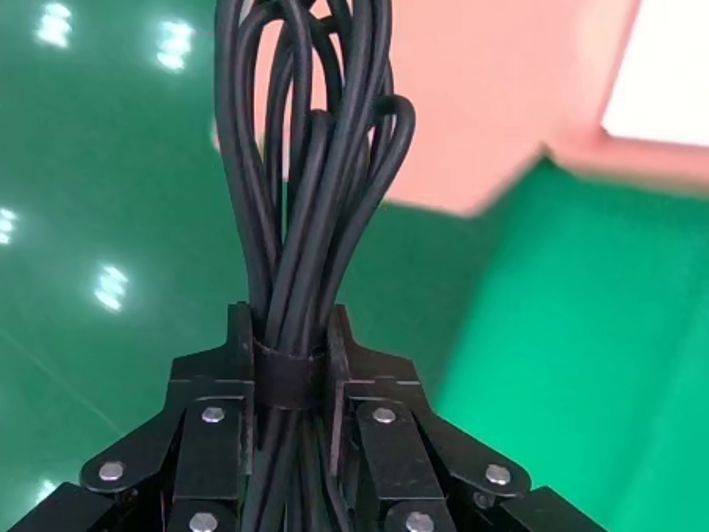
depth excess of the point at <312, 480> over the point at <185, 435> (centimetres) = 3.9
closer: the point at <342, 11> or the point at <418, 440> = point at <418, 440>
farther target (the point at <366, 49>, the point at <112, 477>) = point at <366, 49>
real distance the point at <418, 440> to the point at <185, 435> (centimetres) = 3.9
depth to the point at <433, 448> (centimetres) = 11.7
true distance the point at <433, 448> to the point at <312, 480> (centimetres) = 4.3
